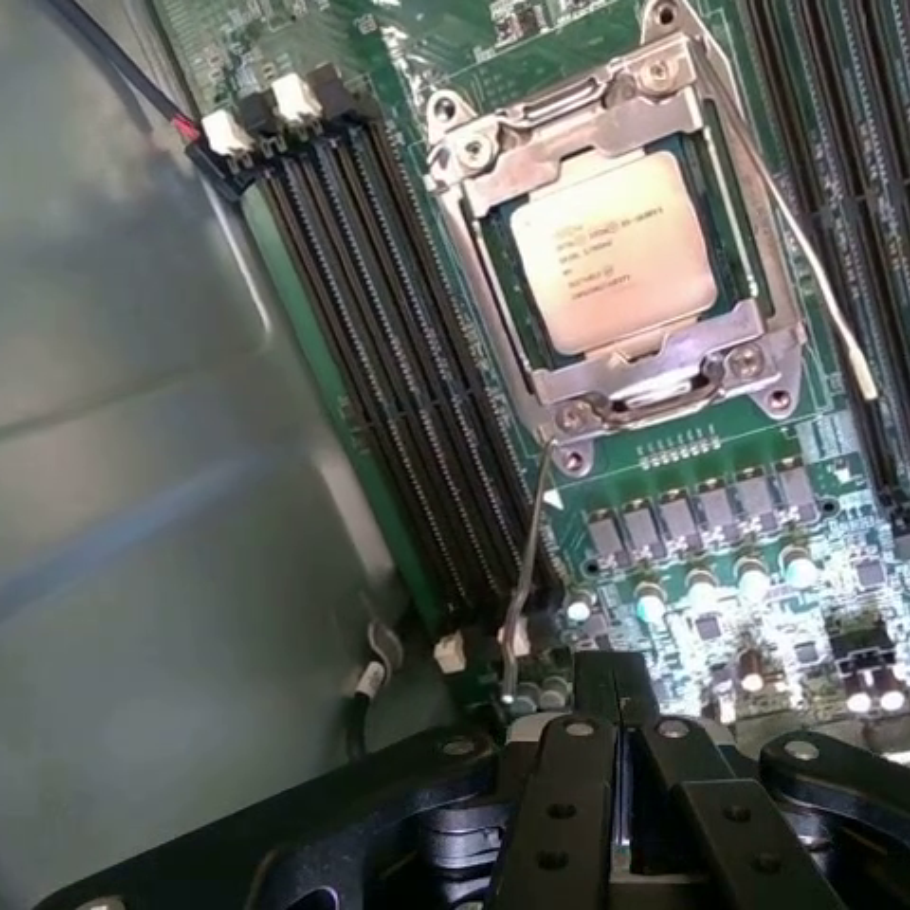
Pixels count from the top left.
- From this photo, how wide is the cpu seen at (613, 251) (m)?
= 0.043
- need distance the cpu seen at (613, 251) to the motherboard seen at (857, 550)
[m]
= 0.102
